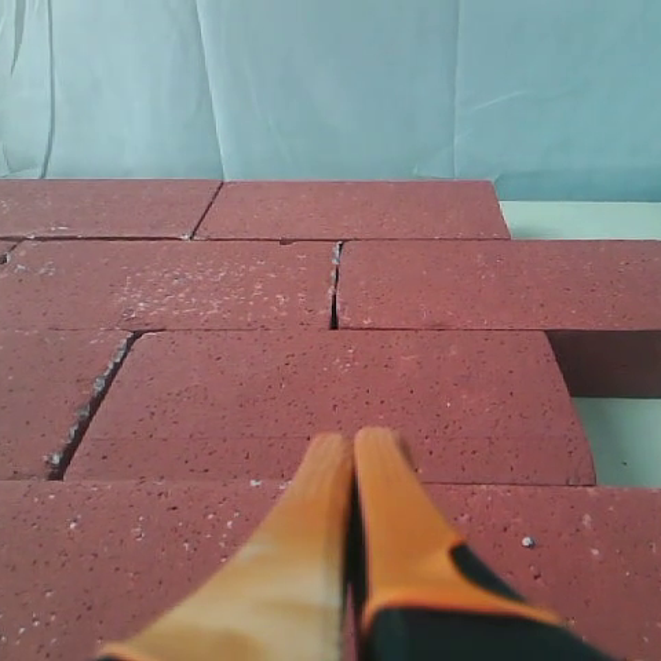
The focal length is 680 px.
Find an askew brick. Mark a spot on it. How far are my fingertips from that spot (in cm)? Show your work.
Where the fingertips would meet: at (357, 481), depth ≈ 12.0 cm
Askew brick: at (201, 405), depth ≈ 34.1 cm
Ahead = object depth − fingertip depth = 34.1 − 12.0 = 22.1 cm
Right of the fingertips ≈ -7.9 cm
Down from the fingertips ≈ 2.0 cm
Distance = √(ahead² + right² + down²) = √(22.1² + (-7.9)² + 2.0²) = 23.6 cm
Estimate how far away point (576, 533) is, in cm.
26.5
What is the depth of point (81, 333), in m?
0.399
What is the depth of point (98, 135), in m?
0.713
